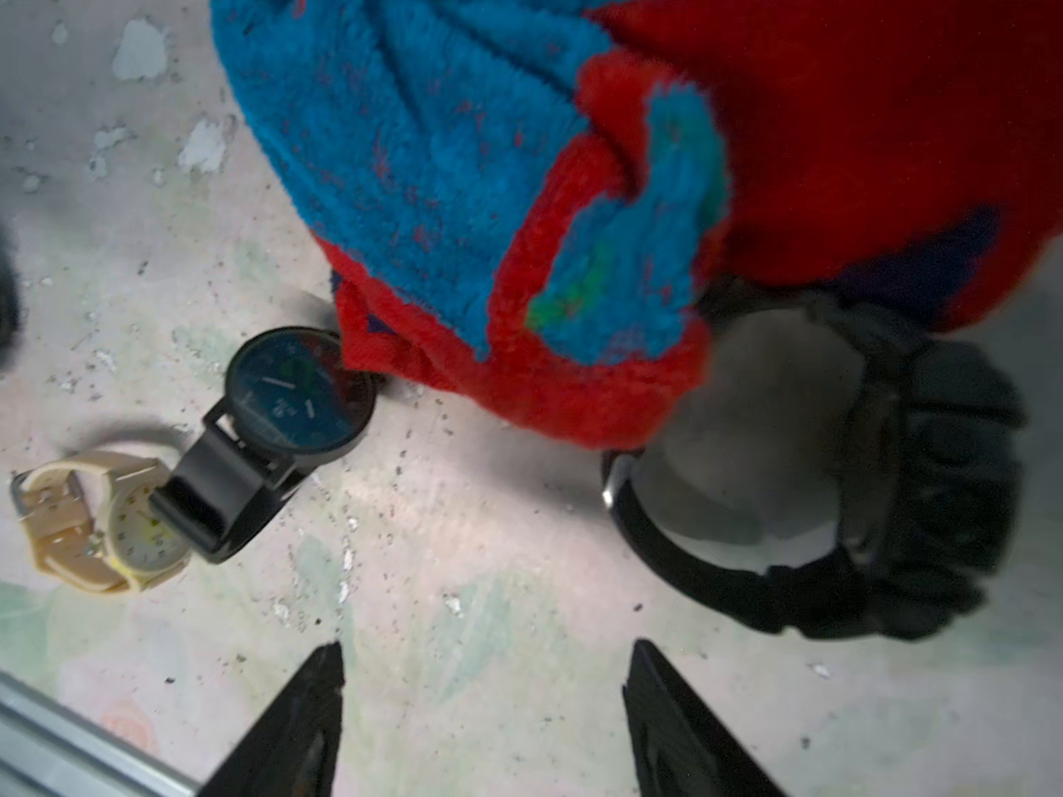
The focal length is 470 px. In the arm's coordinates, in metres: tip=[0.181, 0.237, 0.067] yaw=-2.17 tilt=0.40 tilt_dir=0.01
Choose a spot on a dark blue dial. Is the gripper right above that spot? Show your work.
Dark blue dial: pixel (301, 403)
Where the gripper would land: (517, 538)
Error right in the picture ≈ -0.056 m
Error up in the picture ≈ 0.043 m
Picture right, in the arm's axes = (cos(yaw), sin(yaw)) = (cos(-2.17), sin(-2.17)) = (-0.564, -0.826)
Picture up, in the arm's axes = (-sin(yaw), cos(yaw)) = (0.826, -0.564)
Move = error right · picture right + error up · picture up = -0.056 · (-0.564, -0.826) + 0.043 · (0.826, -0.564) = (0.067, 0.022) m
Goal = tip + move = (0.181, 0.237) + (0.067, 0.022) = (0.248, 0.259) m
Length of the move = √(0.067² + 0.022²) = 0.071 m
Lined up (within 0.02 m)? 0.071 ≥ 0.02, so no
